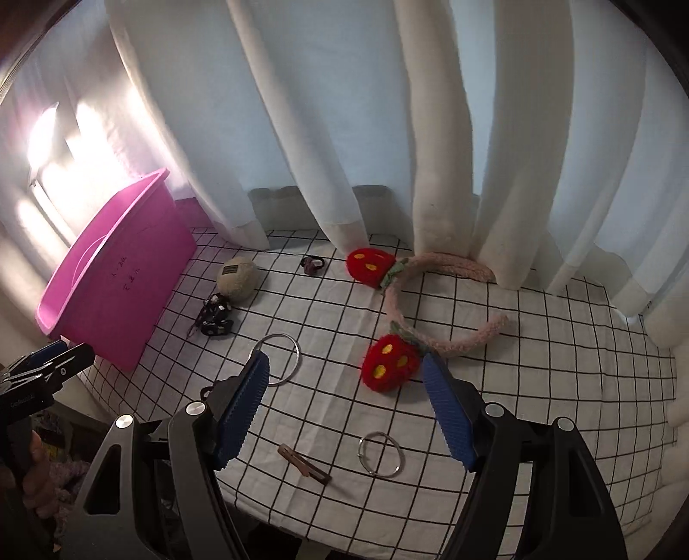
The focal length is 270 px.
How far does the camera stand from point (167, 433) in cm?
6.3

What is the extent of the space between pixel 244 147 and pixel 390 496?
510 millimetres

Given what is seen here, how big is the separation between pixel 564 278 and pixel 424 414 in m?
0.260

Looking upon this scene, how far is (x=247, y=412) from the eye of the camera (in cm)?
8.4

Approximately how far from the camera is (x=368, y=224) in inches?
16.36

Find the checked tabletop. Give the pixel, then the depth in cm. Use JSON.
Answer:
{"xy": [538, 366], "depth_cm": 25.6}

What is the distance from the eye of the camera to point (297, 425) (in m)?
0.274

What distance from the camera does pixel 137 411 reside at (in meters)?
0.303

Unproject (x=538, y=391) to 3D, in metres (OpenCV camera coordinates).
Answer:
(0.232, 0.117, 0.240)

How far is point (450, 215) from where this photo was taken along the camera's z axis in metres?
0.271

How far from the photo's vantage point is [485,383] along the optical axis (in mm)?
264

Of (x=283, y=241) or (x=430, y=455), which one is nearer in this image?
(x=430, y=455)

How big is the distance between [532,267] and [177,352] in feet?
1.881

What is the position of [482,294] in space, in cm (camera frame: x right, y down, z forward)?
(18.7, 0.1, 32.8)

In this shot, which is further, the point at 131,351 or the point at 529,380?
the point at 131,351

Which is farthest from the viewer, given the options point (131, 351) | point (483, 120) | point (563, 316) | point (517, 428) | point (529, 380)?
point (131, 351)

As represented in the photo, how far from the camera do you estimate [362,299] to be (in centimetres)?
35.5

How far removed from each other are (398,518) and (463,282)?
1.013 feet
